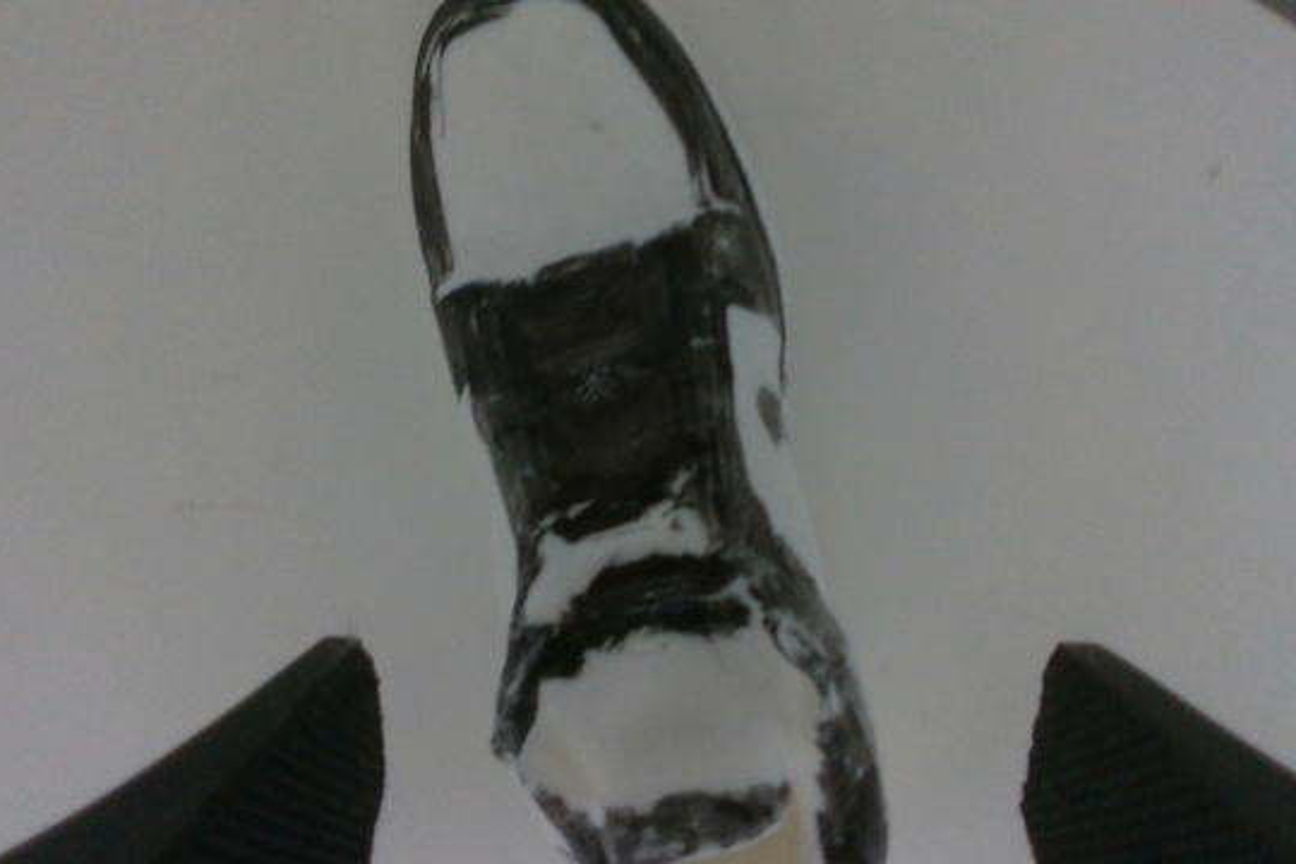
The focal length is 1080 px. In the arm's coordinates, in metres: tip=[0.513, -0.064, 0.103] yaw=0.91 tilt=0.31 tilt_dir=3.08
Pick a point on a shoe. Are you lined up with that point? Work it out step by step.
Shoe: at (632, 457)
Spot straight below the gripper: (726, 654)
Offset right in the image ≈ -0.016 m
Offset up in the image ≈ 0.023 m
Image right, in the arm's axes = (cos(yaw), sin(yaw)) = (cos(0.91), sin(0.91)) = (0.614, 0.790)
Image up, in the arm's axes = (-sin(yaw), cos(yaw)) = (-0.790, 0.614)
Move = offset right × image right + offset up × image up = -0.016 × (0.614, 0.790) + 0.023 × (-0.790, 0.614) = (-0.028, 0.001) m
New position = tip + move = (0.513, -0.064) + (-0.028, 0.001) = (0.485, -0.063) m
Length of the move = √((-0.028)² + 0.001²) = 0.028 m
Lined up (within 0.02 m)? 0.028 ≥ 0.02, so no
